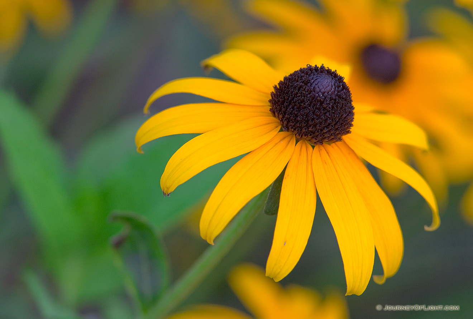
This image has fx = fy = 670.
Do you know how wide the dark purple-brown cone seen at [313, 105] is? Approx. 1.7cm
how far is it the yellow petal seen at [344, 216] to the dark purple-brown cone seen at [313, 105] Approx. 2.4cm
